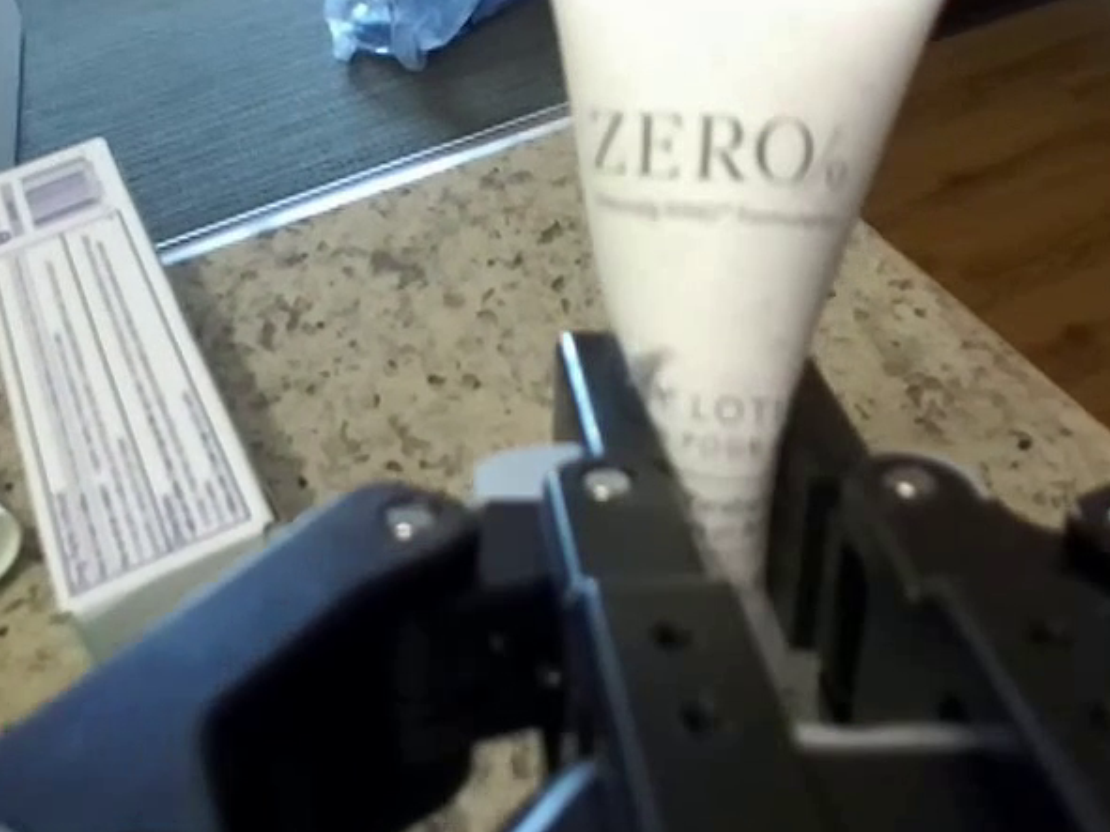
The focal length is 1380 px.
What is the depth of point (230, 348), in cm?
29.1
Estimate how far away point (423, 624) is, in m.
0.12
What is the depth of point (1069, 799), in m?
0.08
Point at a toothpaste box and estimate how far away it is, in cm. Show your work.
Position in the image: (151, 504)
Edges: (17, 430), (200, 352)
Apparent span = sqrt((200 - 17)**2 + (430 - 352)**2) = 199 px
True span ~ 3.3 cm
Depth = focal length * true span / apparent span = 1380 * 3.3 / 199 = 22.9 cm
